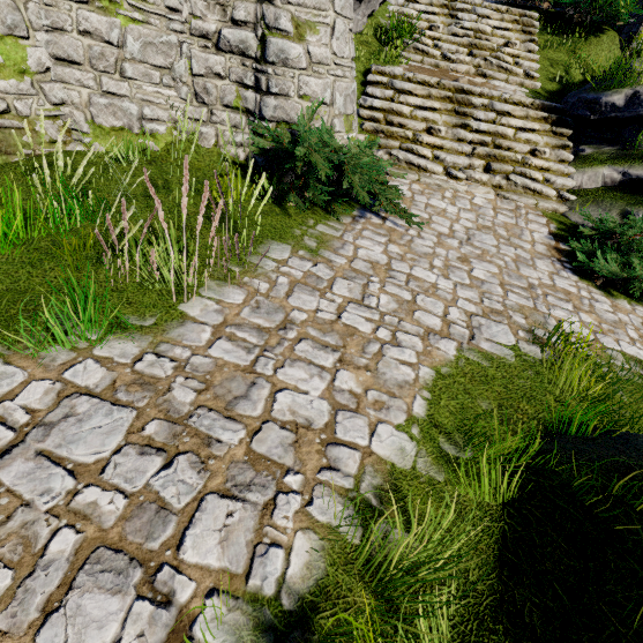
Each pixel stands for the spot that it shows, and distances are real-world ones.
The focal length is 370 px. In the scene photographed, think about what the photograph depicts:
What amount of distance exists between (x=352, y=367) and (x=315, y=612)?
5.72 ft

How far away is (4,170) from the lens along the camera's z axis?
16.4 feet

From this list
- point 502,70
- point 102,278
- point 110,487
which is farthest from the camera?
point 502,70

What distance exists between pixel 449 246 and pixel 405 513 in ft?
14.4

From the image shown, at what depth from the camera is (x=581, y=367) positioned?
3479mm

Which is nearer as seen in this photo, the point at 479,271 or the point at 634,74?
the point at 479,271

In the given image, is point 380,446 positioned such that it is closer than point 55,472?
No

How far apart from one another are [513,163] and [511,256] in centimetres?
321

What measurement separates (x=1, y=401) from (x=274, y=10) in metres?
5.94

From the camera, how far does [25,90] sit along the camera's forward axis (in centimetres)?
528

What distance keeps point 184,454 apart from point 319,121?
5.43 metres

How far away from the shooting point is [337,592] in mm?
1883

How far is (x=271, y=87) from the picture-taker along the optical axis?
568 cm

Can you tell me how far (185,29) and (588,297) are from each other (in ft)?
24.2

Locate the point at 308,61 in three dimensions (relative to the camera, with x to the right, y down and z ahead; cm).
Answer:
(-18, -395, 554)

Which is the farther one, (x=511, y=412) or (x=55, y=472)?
(x=511, y=412)

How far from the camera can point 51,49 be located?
5.32m

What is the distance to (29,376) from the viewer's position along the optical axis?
8.31ft

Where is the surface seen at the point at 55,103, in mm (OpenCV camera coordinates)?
(-3937, -3249, 5561)

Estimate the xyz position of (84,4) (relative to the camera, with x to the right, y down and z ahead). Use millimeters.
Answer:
(-3336, -4493, 5250)

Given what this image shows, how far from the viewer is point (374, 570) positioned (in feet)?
6.73

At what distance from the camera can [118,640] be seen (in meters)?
1.60

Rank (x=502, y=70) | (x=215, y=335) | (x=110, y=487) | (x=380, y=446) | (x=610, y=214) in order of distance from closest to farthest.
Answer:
(x=110, y=487)
(x=380, y=446)
(x=215, y=335)
(x=610, y=214)
(x=502, y=70)
